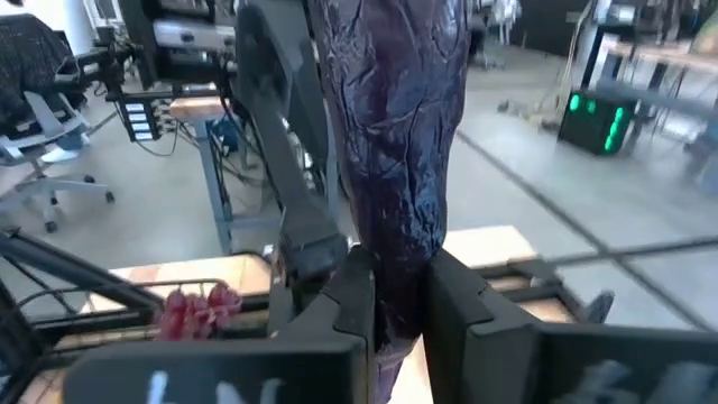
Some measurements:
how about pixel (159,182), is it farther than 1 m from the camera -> Yes
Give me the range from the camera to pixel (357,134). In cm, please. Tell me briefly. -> Along the camera's viewing axis, pixel (357,134) is 8.2 cm out.
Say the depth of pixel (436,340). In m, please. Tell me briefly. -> Looking through the camera, pixel (436,340) is about 0.078 m away.
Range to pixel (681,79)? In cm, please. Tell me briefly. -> The distance between the lens and pixel (681,79) is 325.0 cm.
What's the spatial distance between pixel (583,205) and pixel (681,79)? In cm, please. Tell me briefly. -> The vector from pixel (583,205) to pixel (681,79) has a length of 199.6 cm.
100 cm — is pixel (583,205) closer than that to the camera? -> No
